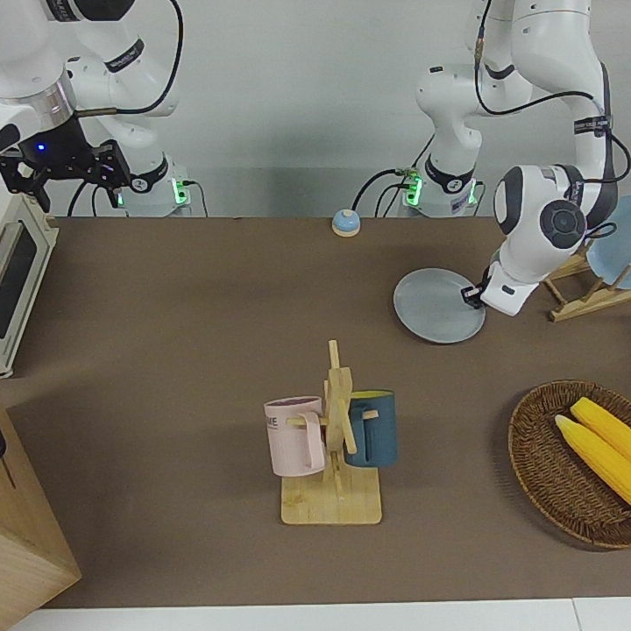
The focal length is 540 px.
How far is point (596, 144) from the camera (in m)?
0.835
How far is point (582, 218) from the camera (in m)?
0.778
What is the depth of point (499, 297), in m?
0.898
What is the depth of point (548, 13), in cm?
77.6
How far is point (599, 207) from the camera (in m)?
0.837
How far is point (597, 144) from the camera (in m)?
0.835
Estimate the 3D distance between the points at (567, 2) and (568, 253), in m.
0.359
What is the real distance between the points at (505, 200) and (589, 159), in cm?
14.9
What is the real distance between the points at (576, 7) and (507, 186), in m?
0.261
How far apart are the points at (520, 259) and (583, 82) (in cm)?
27.8
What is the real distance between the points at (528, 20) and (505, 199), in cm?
25.9
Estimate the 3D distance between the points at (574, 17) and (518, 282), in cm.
39.4
